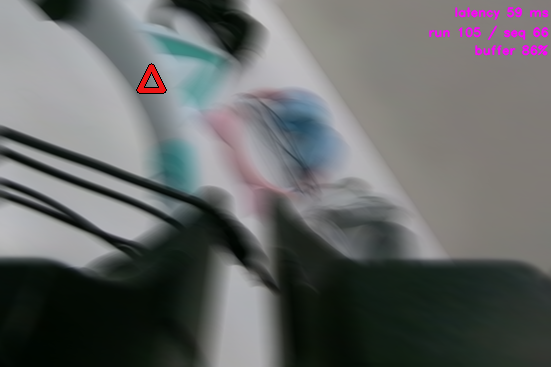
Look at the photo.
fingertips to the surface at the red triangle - 6 centimetres.
